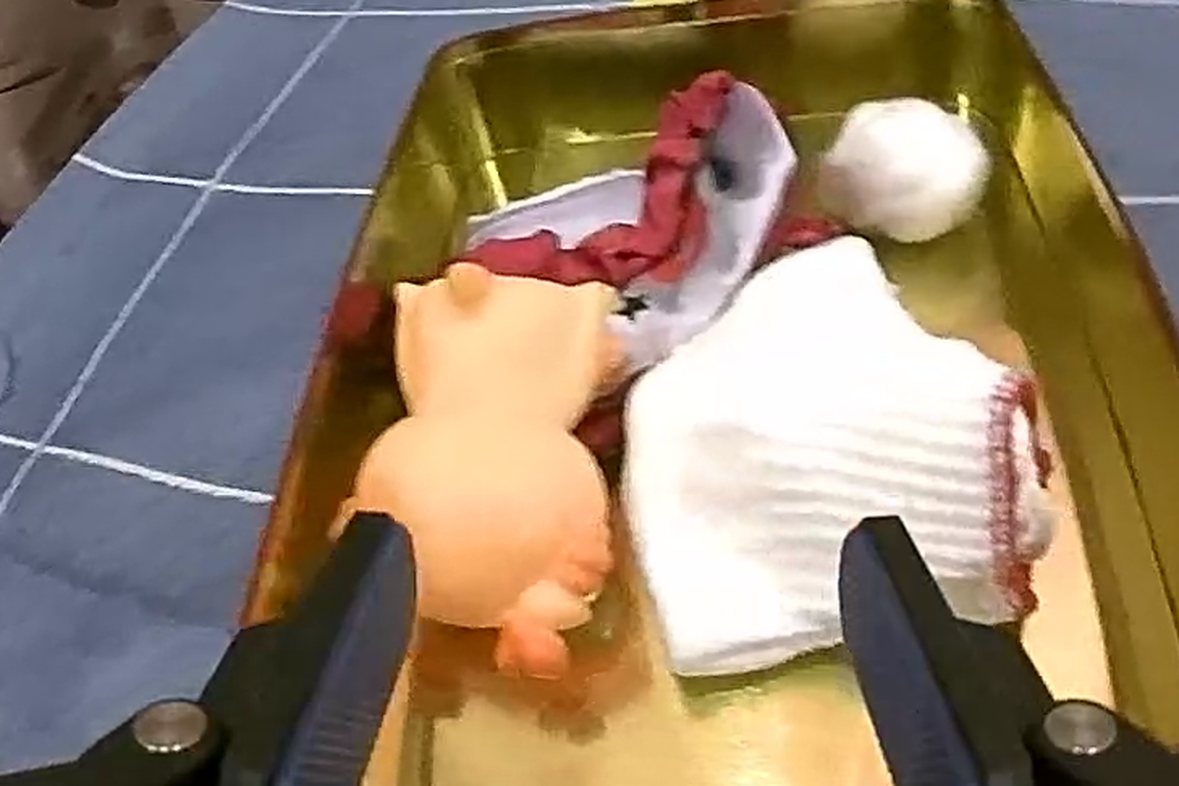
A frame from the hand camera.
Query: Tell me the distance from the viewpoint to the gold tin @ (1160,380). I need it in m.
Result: 0.174
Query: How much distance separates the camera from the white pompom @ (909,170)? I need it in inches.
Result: 10.0
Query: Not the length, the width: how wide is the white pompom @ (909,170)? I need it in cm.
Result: 4.5
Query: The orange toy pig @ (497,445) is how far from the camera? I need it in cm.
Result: 18.7
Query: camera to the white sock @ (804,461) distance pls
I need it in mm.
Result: 177
